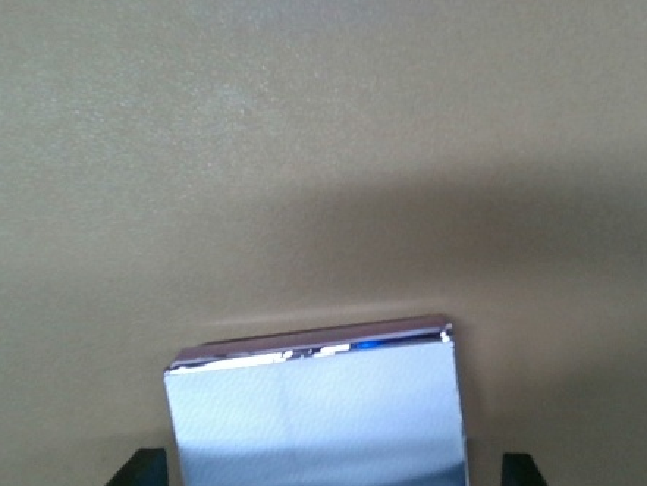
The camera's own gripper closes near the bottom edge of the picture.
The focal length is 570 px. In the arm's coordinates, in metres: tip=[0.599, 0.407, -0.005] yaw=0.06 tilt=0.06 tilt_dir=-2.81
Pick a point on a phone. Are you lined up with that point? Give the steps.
Phone: pixel (323, 472)
Going straight down, the gripper lands at: (340, 467)
Gap right in the image ≈ -0.001 m
Gap up in the image ≈ 0.009 m
Image right, in the arm's axes = (cos(yaw), sin(yaw)) = (cos(0.06), sin(0.06)) = (0.998, 0.060)
Image up, in the arm's axes = (-sin(yaw), cos(yaw)) = (-0.060, 0.998)
Move = gap right × image right + gap up × image up = -0.001 × (0.998, 0.060) + 0.009 × (-0.060, 0.998) = (-0.002, 0.009) m
Goal = tip + move = (0.599, 0.407) + (-0.002, 0.009) = (0.597, 0.416) m
Length of the move = √((-0.002)² + 0.009²) = 0.009 m
Lined up (within 0.02 m)? 0.009 < 0.02, so yes
